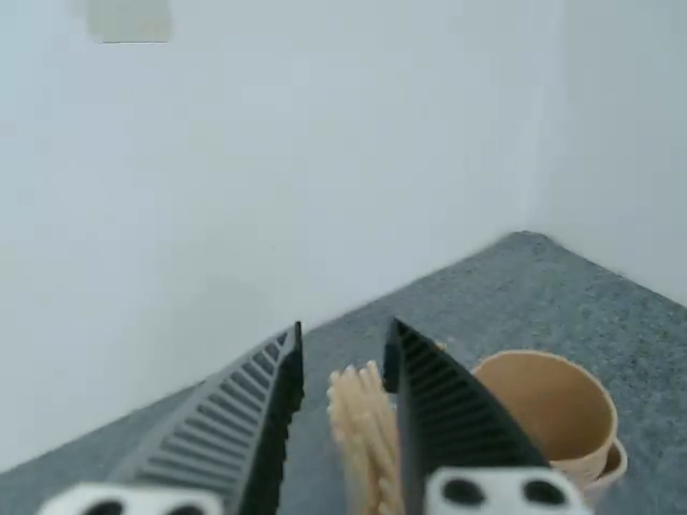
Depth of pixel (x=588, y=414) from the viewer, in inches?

It's roughly 10.6 inches from the lens.

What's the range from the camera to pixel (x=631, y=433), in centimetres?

I'd estimate 45.6 centimetres.

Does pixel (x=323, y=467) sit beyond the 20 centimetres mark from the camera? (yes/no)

Yes

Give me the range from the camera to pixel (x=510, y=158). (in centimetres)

Close to 67.4 centimetres.

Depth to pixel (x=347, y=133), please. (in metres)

Depth: 0.494 metres.

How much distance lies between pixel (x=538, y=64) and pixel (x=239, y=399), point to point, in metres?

Approximately 0.652 metres.

